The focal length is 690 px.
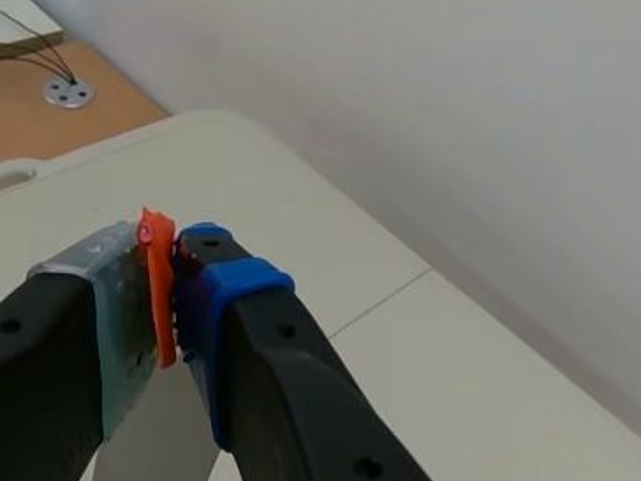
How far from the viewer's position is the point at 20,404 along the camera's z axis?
0.080m

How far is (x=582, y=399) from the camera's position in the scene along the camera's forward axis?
0.545 m

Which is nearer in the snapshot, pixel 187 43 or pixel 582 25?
pixel 582 25

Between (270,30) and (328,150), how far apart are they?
0.157 meters

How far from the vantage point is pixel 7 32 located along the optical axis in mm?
1039

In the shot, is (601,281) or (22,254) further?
(601,281)

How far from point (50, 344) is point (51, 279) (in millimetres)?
15

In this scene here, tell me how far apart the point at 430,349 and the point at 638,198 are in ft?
0.755

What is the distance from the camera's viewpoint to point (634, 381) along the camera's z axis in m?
0.683

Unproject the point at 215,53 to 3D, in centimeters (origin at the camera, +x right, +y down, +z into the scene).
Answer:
(-13.7, -24.4, 89.0)

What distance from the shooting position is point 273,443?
3.11 inches

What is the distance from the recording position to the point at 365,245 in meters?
0.599

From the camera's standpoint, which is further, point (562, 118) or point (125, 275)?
point (562, 118)

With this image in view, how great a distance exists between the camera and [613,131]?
603 millimetres

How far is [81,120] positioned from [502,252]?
60.1 cm

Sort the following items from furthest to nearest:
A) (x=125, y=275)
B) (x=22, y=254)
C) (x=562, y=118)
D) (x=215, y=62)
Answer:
(x=215, y=62) > (x=562, y=118) > (x=22, y=254) > (x=125, y=275)

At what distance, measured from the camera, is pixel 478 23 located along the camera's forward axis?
2.103 ft

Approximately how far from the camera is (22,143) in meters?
0.890

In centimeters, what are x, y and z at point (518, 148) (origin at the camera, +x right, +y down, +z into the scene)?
(18.2, -8.5, 66.5)

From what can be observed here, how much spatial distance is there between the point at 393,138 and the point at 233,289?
67.2cm

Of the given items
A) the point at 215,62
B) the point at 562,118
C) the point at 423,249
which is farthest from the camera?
the point at 215,62

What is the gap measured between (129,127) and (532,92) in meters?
0.574

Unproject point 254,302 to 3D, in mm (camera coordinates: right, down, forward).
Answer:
(-9, 9, 97)
